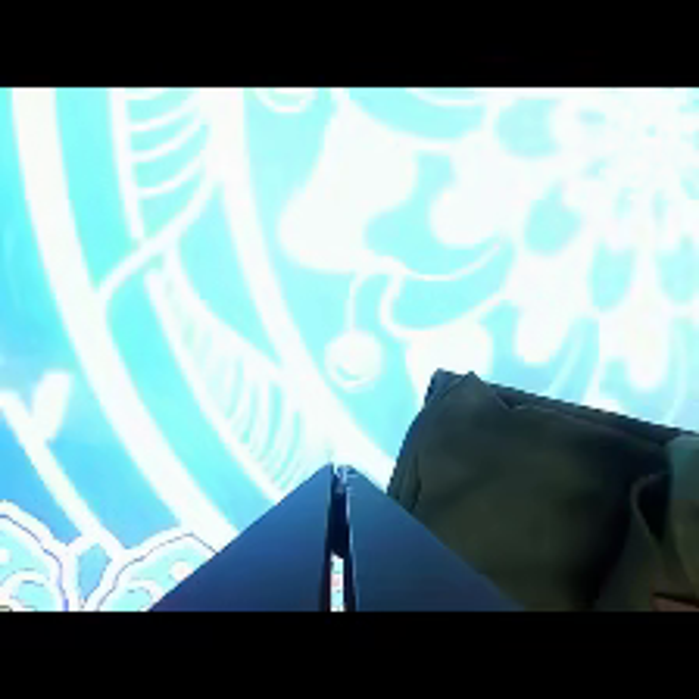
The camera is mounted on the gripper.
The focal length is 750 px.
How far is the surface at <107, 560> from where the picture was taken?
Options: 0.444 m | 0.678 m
0.444 m
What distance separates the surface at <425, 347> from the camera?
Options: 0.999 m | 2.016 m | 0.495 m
0.495 m
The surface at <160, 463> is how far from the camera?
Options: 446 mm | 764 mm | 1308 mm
446 mm
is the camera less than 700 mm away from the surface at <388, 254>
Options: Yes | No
Yes
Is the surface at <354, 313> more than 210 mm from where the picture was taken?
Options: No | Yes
Yes
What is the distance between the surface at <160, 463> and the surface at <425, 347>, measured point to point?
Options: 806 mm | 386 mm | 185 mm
185 mm
